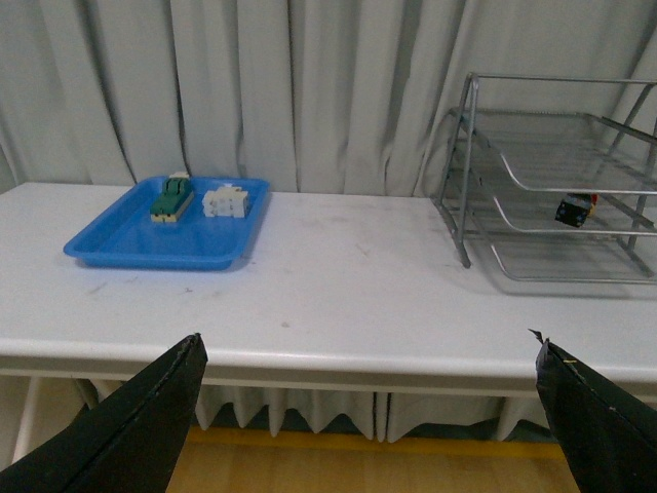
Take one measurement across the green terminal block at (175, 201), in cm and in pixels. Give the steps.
Physical size ≈ 5.6 cm
Edges: (161, 193), (186, 208)
Apparent size = √((186 - 161)² + (208 - 193)²) = 29 px
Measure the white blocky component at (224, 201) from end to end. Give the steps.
Physical size ≈ 8.1 cm
Edges: (202, 201), (247, 201)
Apparent size = 247 - 202 = 45 px
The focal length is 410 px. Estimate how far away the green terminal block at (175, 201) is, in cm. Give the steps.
Distance from the camera = focal length × physical size / apparent size = 410 × 5.6 / 29 = 79.2 cm
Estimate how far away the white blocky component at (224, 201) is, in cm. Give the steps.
Distance from the camera = focal length × physical size / apparent size = 410 × 8.1 / 45 = 73.8 cm
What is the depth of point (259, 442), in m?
1.168
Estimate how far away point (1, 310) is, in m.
0.508
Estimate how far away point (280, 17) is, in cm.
65.5
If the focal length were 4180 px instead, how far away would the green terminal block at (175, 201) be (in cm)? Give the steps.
Distance from the camera = focal length × physical size / apparent size = 4180 × 5.6 / 29 = 807.2 cm
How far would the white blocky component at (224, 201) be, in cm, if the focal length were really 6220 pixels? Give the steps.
Distance from the camera = focal length × physical size / apparent size = 6220 × 8.1 / 45 = 1119.6 cm
